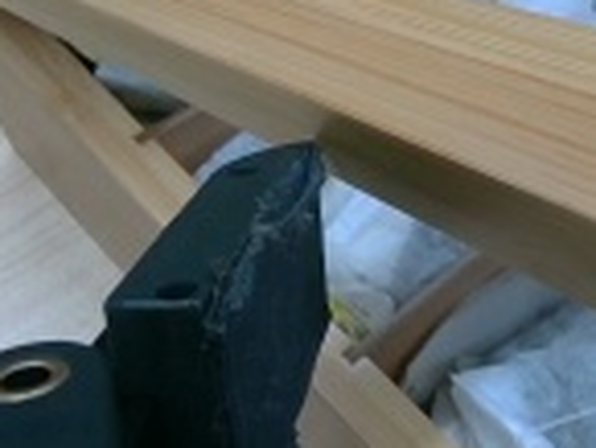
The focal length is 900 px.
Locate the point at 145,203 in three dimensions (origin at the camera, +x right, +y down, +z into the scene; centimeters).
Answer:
(-3.0, -0.4, 19.5)

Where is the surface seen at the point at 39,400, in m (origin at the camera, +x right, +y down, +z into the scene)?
(-0.020, 0.014, 0.076)

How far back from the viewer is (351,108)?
104 mm

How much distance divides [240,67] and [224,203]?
34 mm

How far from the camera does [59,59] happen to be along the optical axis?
0.22 m

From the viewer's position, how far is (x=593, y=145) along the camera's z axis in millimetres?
85

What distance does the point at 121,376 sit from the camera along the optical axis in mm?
81

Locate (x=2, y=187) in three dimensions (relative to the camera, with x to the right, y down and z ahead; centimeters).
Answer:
(-8.5, -1.1, 29.2)

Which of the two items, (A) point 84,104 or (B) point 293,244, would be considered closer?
(B) point 293,244

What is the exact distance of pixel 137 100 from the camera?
8.83 inches

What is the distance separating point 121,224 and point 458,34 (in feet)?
0.45

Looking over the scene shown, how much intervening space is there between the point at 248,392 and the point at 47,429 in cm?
1.8

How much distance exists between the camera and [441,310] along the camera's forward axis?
7.42 inches

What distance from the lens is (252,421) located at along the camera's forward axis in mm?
86

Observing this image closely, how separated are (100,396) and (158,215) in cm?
12.0

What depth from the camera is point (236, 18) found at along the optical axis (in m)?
0.14

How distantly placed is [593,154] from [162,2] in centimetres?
9.2

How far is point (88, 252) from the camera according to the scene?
27.7 centimetres

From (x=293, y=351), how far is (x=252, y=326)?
1.3 centimetres
